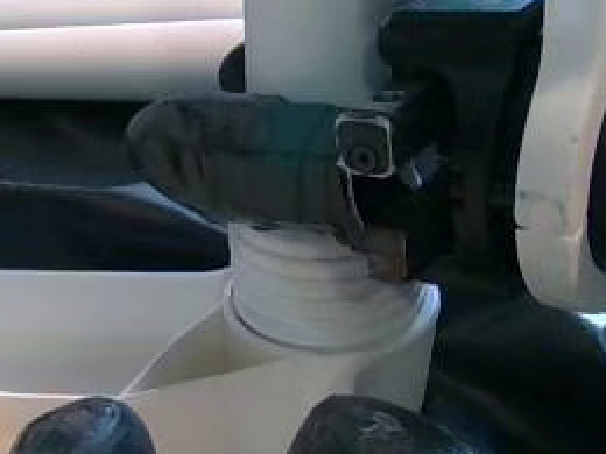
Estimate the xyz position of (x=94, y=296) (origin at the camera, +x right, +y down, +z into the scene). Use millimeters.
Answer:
(-61, 21, 273)

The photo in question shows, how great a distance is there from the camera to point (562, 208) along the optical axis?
0.181 metres

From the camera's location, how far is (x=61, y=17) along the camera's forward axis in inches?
17.16

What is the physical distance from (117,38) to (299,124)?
0.755ft

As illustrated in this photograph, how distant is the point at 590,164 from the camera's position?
181mm

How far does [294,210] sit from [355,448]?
0.124m

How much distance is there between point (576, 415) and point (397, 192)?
3.88 inches

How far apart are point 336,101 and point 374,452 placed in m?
0.138

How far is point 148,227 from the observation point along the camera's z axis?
1.017 feet

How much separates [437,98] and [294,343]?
0.072m

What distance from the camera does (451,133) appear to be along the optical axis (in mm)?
196

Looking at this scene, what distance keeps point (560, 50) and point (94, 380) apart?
16.7 cm

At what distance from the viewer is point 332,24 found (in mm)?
206

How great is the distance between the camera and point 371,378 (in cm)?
23.6

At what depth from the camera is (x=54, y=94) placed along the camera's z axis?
16.67 inches

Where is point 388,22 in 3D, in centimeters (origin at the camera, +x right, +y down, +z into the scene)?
(1.6, -4.0, 20.1)

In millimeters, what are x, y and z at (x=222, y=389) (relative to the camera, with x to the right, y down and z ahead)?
(-18, 38, 220)

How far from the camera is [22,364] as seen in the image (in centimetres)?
28.2
